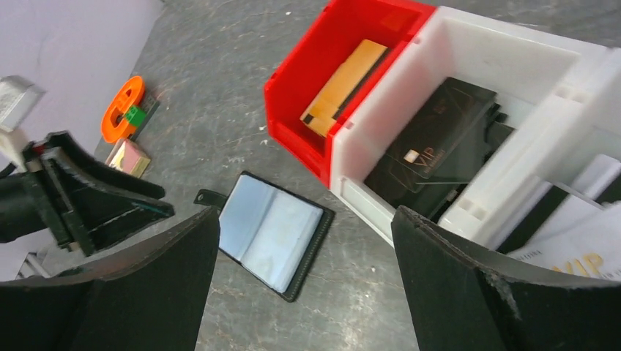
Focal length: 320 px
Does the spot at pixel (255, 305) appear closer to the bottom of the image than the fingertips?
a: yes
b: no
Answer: a
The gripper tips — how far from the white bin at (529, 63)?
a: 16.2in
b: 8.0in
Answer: b
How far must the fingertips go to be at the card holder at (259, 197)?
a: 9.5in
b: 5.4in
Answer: a
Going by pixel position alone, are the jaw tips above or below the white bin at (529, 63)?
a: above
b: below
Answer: b
